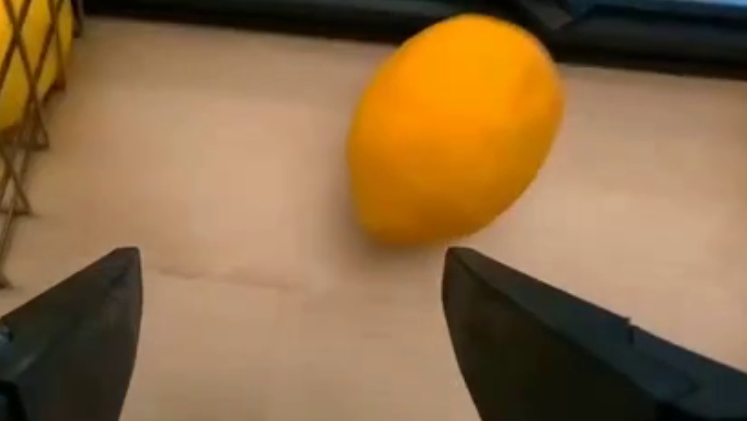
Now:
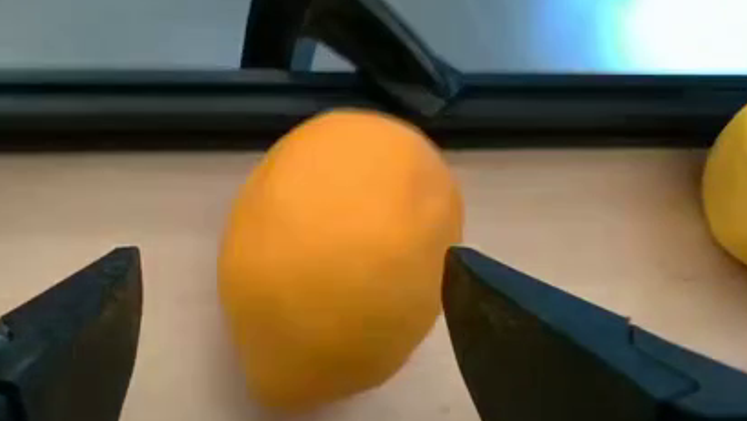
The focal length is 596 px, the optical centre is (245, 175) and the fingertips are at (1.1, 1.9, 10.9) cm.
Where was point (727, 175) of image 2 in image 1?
out of view
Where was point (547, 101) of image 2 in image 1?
[676, 27]
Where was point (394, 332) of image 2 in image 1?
[481, 204]
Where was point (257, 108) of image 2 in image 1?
[397, 8]
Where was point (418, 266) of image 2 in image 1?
[511, 156]
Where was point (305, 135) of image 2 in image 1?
[435, 37]
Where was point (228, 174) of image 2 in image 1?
[364, 63]
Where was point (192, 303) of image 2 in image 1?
[325, 155]
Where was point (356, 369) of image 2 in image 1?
[445, 228]
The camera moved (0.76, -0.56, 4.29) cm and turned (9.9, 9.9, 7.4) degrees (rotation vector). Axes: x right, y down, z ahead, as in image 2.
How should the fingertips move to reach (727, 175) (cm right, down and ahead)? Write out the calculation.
Match in image 1: out of view, so can't triangulate
Depth ~ 19.3 cm
Right of the camera ~ 15.9 cm
Down from the camera ~ 0.0 cm
From the fingertips = (right, down, depth) - fingertips = (15.9, 0.0, 19.3) - (1.1, 1.9, 10.9) = (14.8, -1.9, 8.4) cm
Between the fingers? no
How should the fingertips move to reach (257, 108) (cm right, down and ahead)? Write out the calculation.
Match in image 1: (397, 8)
Lens distortion: small
Without the rotation = (397, 8) rotated by (-9.9, -9.9, -7.4) degrees = (273, 107)
Shift in x = 273 - 257 = 16 px
Pixels from centre = 273 - 245 = 28 px
Depth = (focal length * move right - pixels from centre * move ahead) / shift = (596 * 0.76 - 28 * 4.29) / 16 = (452.96 - 120.12) / 16 = 332.84 / 16 = 20.8 cm
Right of the camera = (x - centre x) * depth / focal length = (257 - 245) * 20.8 / 596 = 0.4 cm
Down from the camera = (y - centre y) * depth / focal length = (108 - 175) * 20.8 / 596 = -2.3 cm
From the fingertips = (right, down, depth) - fingertips = (0.4, -2.3, 20.8) - (1.1, 1.9, 10.9) = (-0.7, -4.2, 9.9) cm
Between the fingers? no
